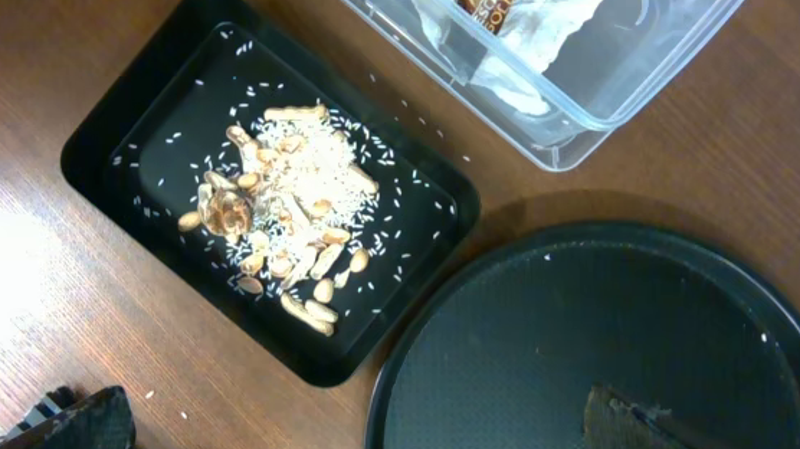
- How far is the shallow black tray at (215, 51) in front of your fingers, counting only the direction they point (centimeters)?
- About 33.9 cm.
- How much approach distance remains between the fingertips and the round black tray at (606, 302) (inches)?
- About 9.5 in.
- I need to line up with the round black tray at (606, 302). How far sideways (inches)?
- 7.6 in right.
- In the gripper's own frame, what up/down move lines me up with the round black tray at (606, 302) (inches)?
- 5.2 in down.
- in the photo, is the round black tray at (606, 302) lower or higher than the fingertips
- Higher.
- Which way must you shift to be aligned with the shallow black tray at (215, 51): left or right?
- Left.
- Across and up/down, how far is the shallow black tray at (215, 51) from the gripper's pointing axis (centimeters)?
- 12.1 cm left / 4.7 cm up.
